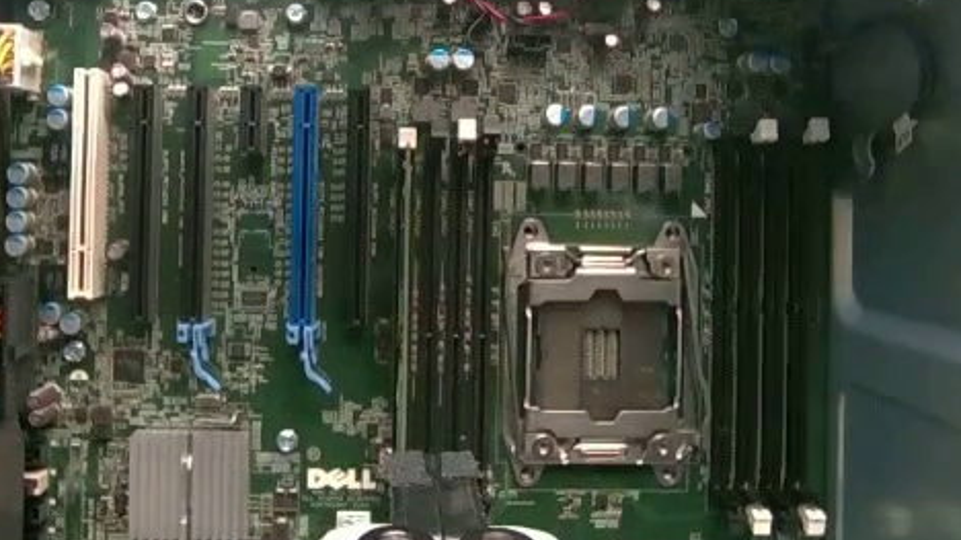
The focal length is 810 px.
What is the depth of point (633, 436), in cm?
31.0
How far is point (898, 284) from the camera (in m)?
0.284
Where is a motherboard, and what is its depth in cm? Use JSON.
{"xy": [339, 228], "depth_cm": 31.5}
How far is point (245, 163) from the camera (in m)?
0.315
